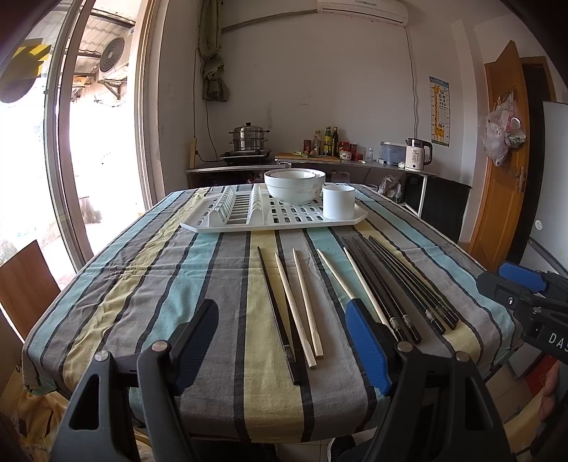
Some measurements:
(1) What gripper opening do I need for the cup? Answer in inches. Just the number.
Solution: 2.6
(2) Measure the straight-line distance from the cup @ (338, 202) to the table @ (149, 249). Answer in inches. Just the number.
Solution: 14.5
(3) Which lies at the greater depth: the cup or the table?
Solution: cup
